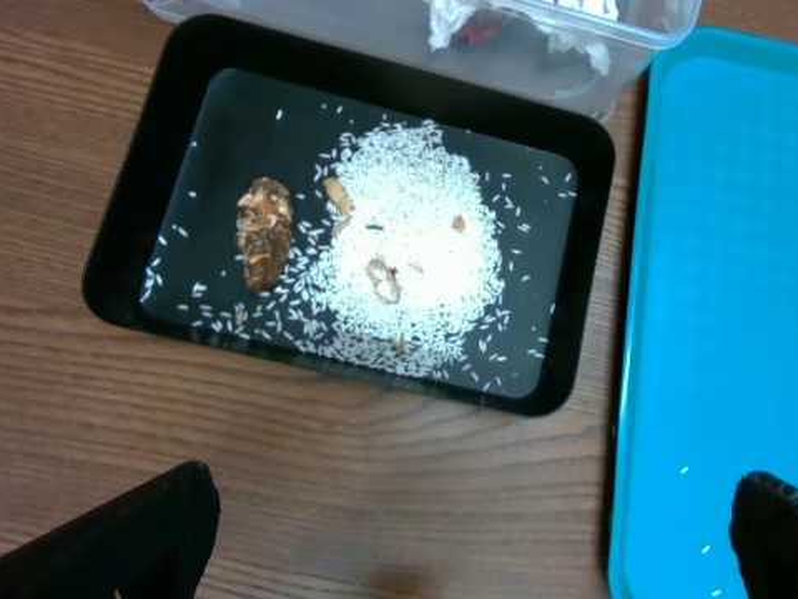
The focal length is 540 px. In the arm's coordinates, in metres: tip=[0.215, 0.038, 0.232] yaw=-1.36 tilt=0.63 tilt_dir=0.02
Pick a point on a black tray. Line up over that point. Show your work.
Black tray: at (240, 72)
Going straight down, the gripper lands at: (421, 420)
Offset right in the picture ~ -0.121 m
Offset up in the picture ~ 0.217 m
Picture right, in the arm's axes = (cos(yaw), sin(yaw)) = (cos(-1.36), sin(-1.36)) = (0.209, -0.978)
Picture up, in the arm's axes = (-sin(yaw), cos(yaw)) = (0.978, 0.209)
Move = offset right * picture right + offset up * picture up = -0.121 * (0.209, -0.978) + 0.217 * (0.978, 0.209) = (0.187, 0.164) m
New position = tip + move = (0.215, 0.038) + (0.187, 0.164) = (0.402, 0.202) m
Distance to move = sqrt(0.187**2 + 0.164**2) = 0.249 m
Lined up to begin with (within 0.02 m)? 0.249 >= 0.02, so no
